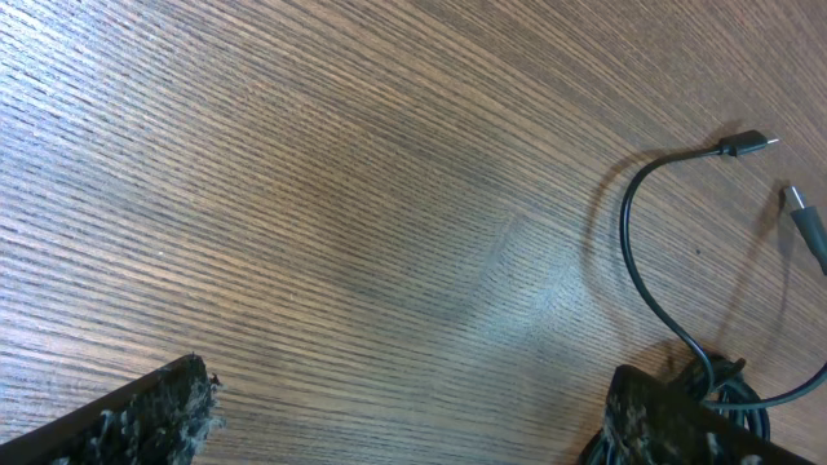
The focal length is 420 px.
<question>Is the small plug at (805, 213) less than 0.5 m from where the fingers end? Return a boolean.</question>
<answer>true</answer>
